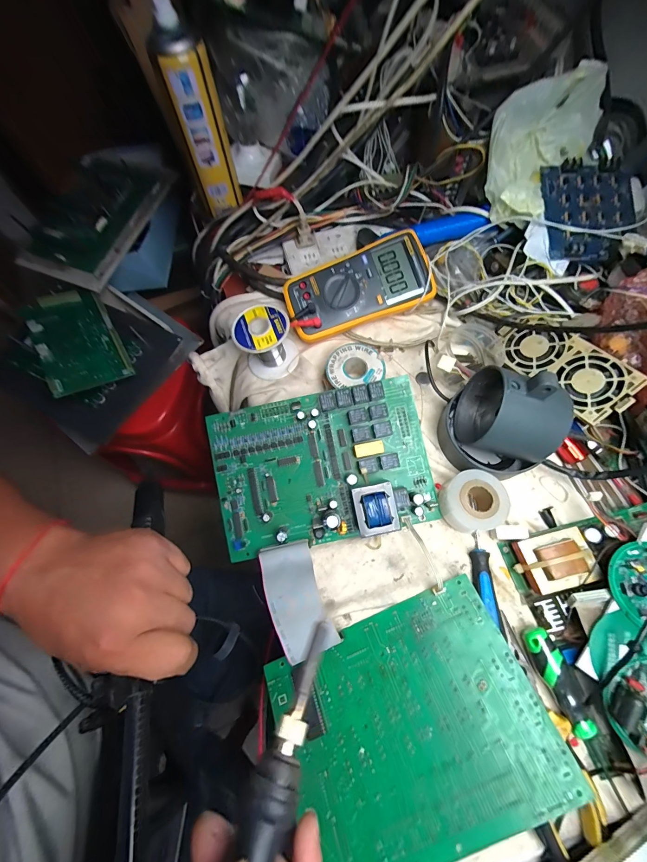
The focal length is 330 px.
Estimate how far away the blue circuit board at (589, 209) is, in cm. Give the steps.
Edge pixels: (589, 166), (589, 265)
Real size ≈ 11.7 cm
Size in the image = 265 - 166 = 99 px
Distance from the camera = focal length · real size / size in the image = 330 · 11.7 / 99 = 39.0 cm
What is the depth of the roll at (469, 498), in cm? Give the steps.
Edge pixels: (438, 501), (510, 501)
Real size ≈ 7.4 cm
Size in the image = 510 - 438 = 72 px
Distance from the camera = focal length · real size / size in the image = 330 · 7.4 / 72 = 33.9 cm
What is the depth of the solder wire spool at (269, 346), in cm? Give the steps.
Edge pixels: (252, 306), (277, 379)
Real size ≈ 9.2 cm
Size in the image = √((277 - 252)² + (379 - 306)²) = 77 px
Distance from the camera = focal length · real size / size in the image = 330 · 9.2 / 77 = 39.4 cm
